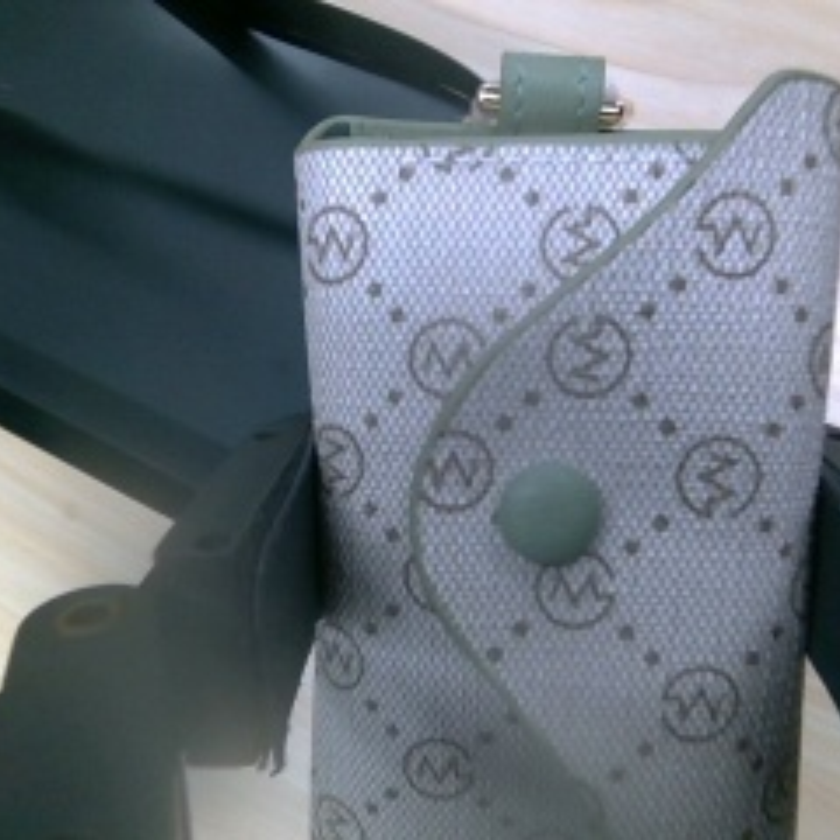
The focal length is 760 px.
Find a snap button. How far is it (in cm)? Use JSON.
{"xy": [575, 509], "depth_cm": 7.6}
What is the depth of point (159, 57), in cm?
25.4
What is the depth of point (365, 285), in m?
0.077
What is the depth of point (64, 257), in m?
0.262
